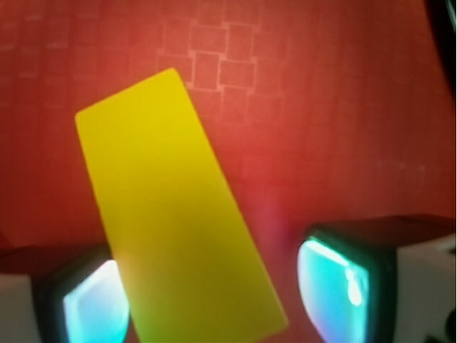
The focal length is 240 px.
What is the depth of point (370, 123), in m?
0.077
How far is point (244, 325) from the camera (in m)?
0.067
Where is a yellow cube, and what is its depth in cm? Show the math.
Location: (179, 215)
Edge pixels: (111, 250), (232, 196)
Apparent span = √((232 - 111)² + (250 - 196)²) = 133 px
Physical span ≈ 3.9 cm
Depth = focal length × physical span / apparent span = 240 × 3.9 / 133 = 7.0 cm
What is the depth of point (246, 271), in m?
0.068
